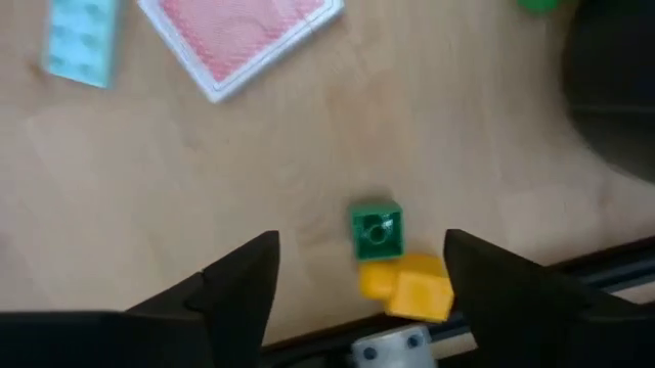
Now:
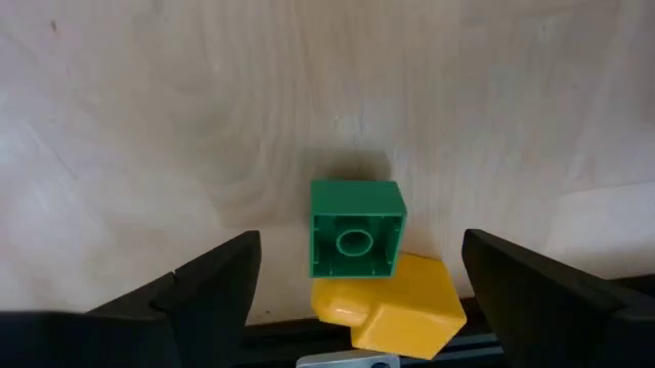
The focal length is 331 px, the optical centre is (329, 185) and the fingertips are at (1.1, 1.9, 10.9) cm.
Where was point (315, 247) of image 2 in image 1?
[357, 248]
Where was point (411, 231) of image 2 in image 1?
[414, 237]
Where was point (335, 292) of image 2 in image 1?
[371, 273]
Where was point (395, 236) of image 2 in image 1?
[399, 227]
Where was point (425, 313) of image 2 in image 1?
[427, 278]
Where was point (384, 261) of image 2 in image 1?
[396, 244]
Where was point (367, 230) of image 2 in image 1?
[383, 224]
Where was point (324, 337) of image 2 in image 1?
[370, 325]
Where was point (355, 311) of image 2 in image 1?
[384, 284]
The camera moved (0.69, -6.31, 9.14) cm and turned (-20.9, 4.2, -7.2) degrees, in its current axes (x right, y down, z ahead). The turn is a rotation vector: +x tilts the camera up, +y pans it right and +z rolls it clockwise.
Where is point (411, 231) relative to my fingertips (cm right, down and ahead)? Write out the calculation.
Same point in image 1: (414, 237)
Lens distortion: small
Without the rotation = (414, 237) rotated by (20.9, -4.2, 7.2) degrees = (389, 124)
Parallax in y = 124 - 231 = -107 px
Pixels from centre = 124 - 185 = -61 px
Depth = (focal length · move down - pixels from centre · move ahead) / parallax = (331 · (-6.31) - (-61) · 9.14) / (-107) = (-2088.61 - (-557.54)) / (-107) = -1531.07 / (-107) = 14.3 cm
Right of the camera = (x - centre x) · depth / focal length = (411 - 329) · 14.3 / 331 = 3.5 cm
Down from the camera = (y - centre y) · depth / focal length = (231 - 185) · 14.3 / 331 = 2.0 cm
From the fingertips = (right, down, depth) - fingertips = (3.5, 2.0, 14.3) - (1.1, 1.9, 10.9) = (2.4, 0.1, 3.4) cm
Between the fingers? no
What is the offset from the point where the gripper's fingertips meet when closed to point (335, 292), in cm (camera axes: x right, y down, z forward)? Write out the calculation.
Same point in image 1: (371, 273)
Lens distortion: small
Without the rotation = (371, 273) rotated by (20.9, -4.2, 7.2) degrees = (342, 153)
Parallax in y = 153 - 292 = -139 px
Pixels from centre = 153 - 185 = -32 px
Depth = (focal length · move down - pixels from centre · move ahead) / parallax = (331 · (-6.31) - (-32) · 9.14) / (-139) = (-2088.61 - (-292.48)) / (-139) = -1796.13 / (-139) = 12.9 cm
Right of the camera = (x - centre x) · depth / focal length = (335 - 329) · 12.9 / 331 = 0.2 cm
Down from the camera = (y - centre y) · depth / focal length = (292 - 185) · 12.9 / 331 = 4.2 cm
From the fingertips = (right, down, depth) - fingertips = (0.2, 4.2, 12.9) - (1.1, 1.9, 10.9) = (-0.9, 2.3, 2.0) cm
Between the fingers? no
